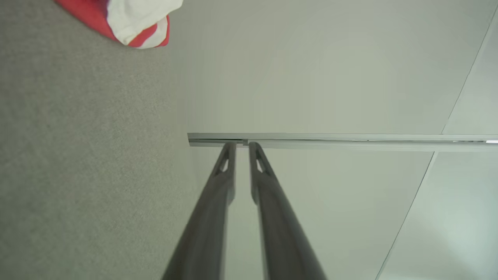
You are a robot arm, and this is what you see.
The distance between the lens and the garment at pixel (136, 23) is 17.4 cm.
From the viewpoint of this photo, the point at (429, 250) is 88.5 cm away.
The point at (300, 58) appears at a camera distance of 62.4 cm.
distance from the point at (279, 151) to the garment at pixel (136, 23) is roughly 64.9 cm
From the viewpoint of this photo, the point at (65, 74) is 13.1 cm away.
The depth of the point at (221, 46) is 62.3 cm.
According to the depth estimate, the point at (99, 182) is 15.9 cm from the camera.
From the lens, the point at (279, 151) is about 75.8 cm away.
